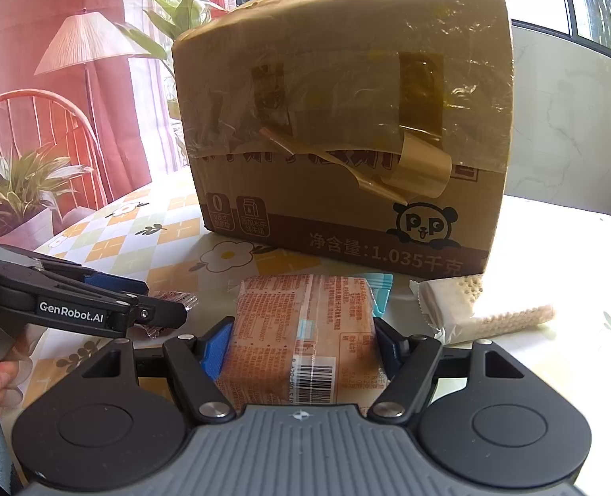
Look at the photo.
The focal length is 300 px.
Between the pale wafer pack at (482, 311) and the orange bread pack at (303, 327), which is at greater depth? Use a full sentence. Answer: In terms of distance to the camera, between the pale wafer pack at (482, 311) and the orange bread pack at (303, 327) the larger belongs to the pale wafer pack.
Where along the depth axis is the spot at pixel (236, 476), counting from the camera? Answer in cm. Use a full sentence. Answer: The picture puts the spot at pixel (236, 476) at a depth of 3.8 cm.
distance camera the spot at pixel (180, 295)
Answer in cm. Use a full sentence. Answer: The spot at pixel (180, 295) lies at roughly 23.7 cm from the camera.
Hey, which is nearer the camera, the spot at pixel (256, 289) or the spot at pixel (483, 236)? Use a full sentence. Answer: In the comparison between the spot at pixel (256, 289) and the spot at pixel (483, 236), the closer to the camera is the spot at pixel (256, 289).
Of the two, the spot at pixel (57, 176) and the spot at pixel (270, 311), which one is farther back? Use a full sentence. Answer: For the spot at pixel (57, 176) versus the spot at pixel (270, 311), the deeper object is the spot at pixel (57, 176).
How far back from the lens is the spot at pixel (115, 250)? Answer in cm. Use a full sentence. Answer: The depth of the spot at pixel (115, 250) is 32.4 cm.
